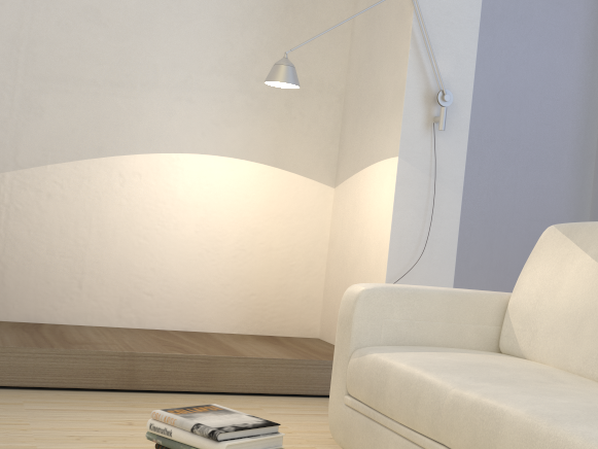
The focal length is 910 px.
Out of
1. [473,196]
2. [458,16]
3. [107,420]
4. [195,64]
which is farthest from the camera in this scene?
[473,196]

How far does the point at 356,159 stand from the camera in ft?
14.8

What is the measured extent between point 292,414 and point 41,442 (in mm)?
1072

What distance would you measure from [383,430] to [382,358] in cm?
21

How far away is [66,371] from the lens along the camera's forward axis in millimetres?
3617

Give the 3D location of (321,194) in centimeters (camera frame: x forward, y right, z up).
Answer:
(472, 12, 16)

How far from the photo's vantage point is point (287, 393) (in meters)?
3.94

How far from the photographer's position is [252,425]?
8.59 feet

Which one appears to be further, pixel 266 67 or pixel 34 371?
pixel 266 67

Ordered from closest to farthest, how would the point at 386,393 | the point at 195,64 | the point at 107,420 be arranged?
the point at 386,393, the point at 107,420, the point at 195,64

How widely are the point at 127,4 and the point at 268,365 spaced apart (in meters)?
1.83

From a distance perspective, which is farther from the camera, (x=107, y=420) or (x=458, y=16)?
(x=458, y=16)

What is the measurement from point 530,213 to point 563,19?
57.5 inches

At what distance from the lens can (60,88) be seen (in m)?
4.25

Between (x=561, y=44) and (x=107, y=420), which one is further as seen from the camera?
(x=561, y=44)

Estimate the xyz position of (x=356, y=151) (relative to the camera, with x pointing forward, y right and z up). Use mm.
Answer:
(4520, 287, 361)

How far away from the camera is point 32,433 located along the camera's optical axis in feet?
9.64

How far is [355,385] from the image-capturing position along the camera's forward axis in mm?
2905

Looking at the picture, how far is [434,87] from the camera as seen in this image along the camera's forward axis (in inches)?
163

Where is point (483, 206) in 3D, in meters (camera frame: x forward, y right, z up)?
(6.43, 1.31, 0.13)

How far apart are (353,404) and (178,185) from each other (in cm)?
188

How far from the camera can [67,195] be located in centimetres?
428

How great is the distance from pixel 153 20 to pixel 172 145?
607 mm
